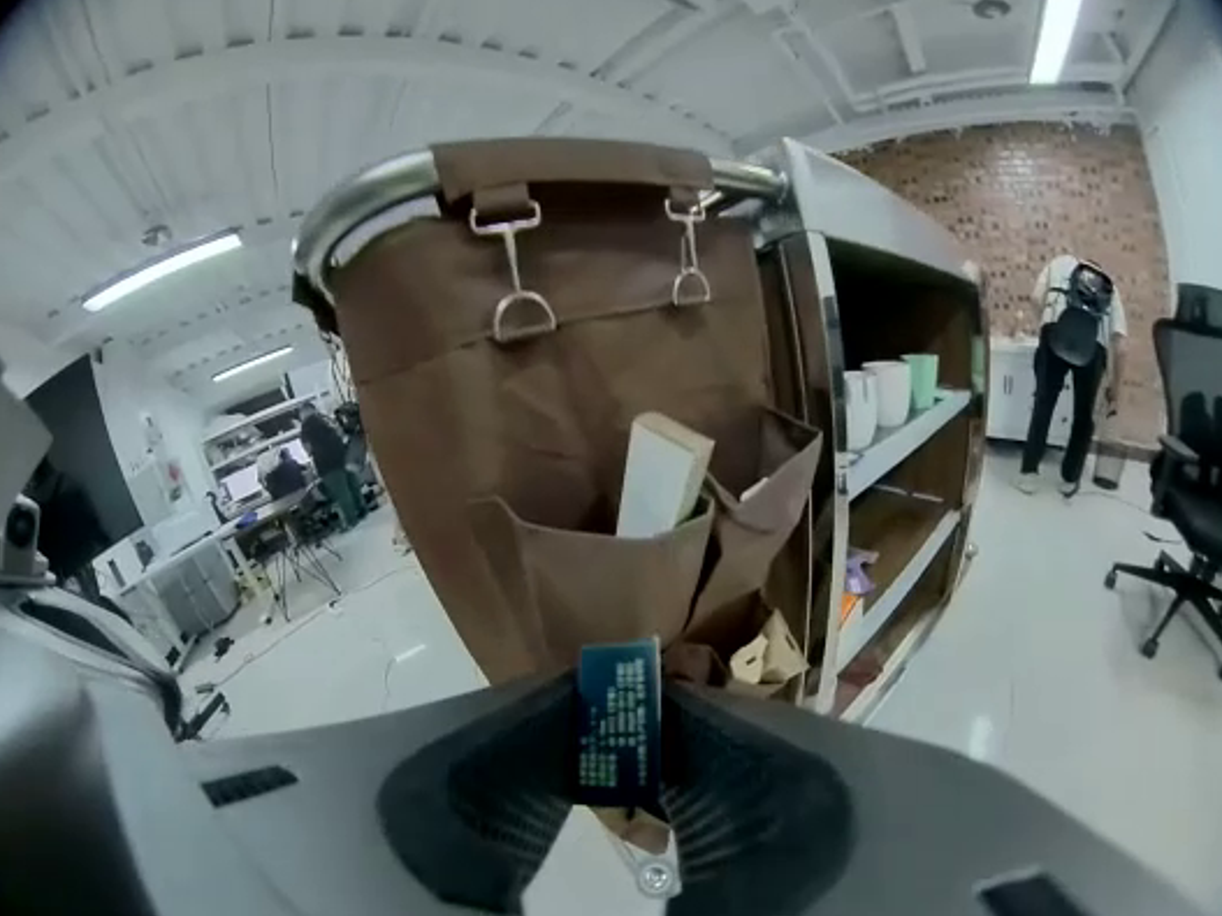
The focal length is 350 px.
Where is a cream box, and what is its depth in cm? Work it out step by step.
Pixel: (659, 476)
Edges: (658, 533), (673, 421)
Span in the image = sqrt((673 - 658)^2 + (533 - 421)^2) = 113 px
Actual span: about 4.9 cm
Distance = focal length * actual span / span in the image = 350 * 4.9 / 113 = 15.2 cm
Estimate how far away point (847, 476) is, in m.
0.278
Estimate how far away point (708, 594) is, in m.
0.237
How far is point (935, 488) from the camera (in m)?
0.717
